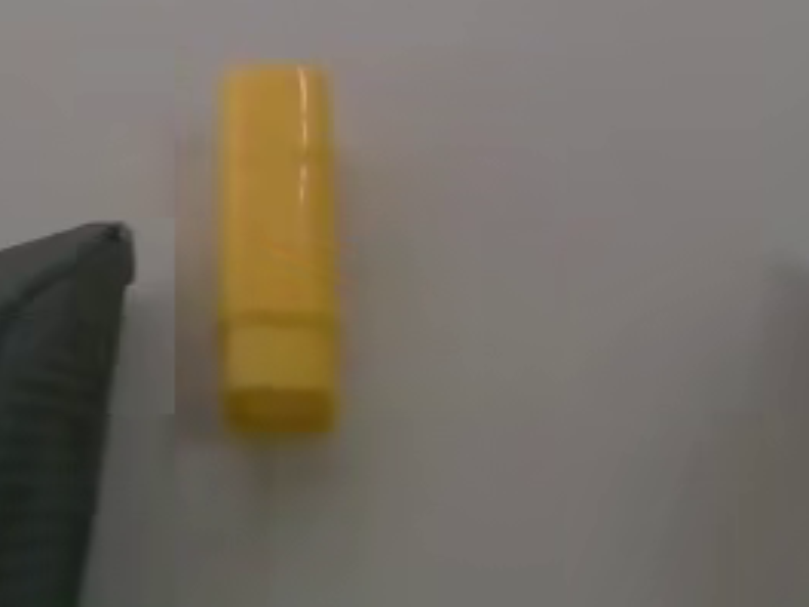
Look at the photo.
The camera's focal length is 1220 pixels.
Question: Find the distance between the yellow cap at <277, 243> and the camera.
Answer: Approx. 9.2 cm.

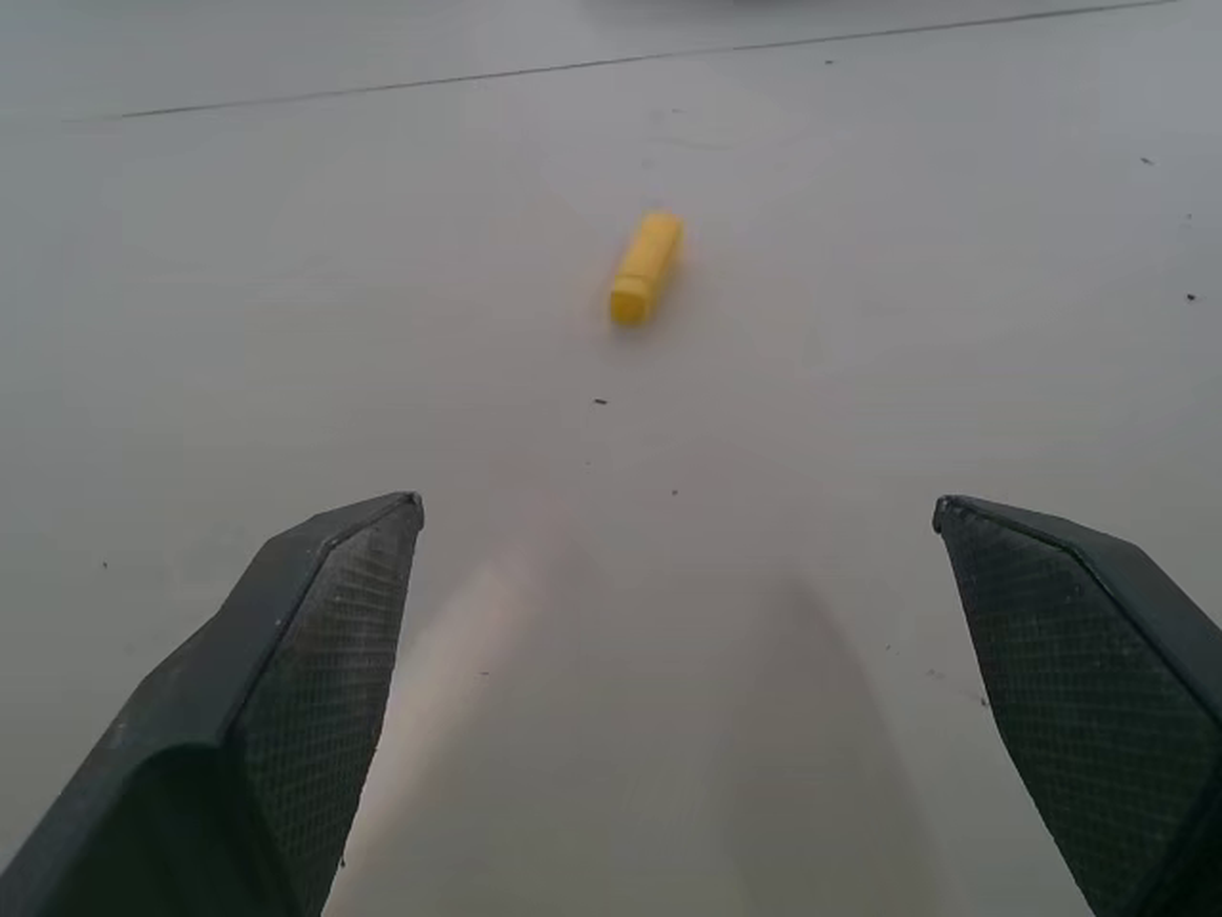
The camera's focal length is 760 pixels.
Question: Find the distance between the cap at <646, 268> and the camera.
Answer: Approx. 16.8 cm.

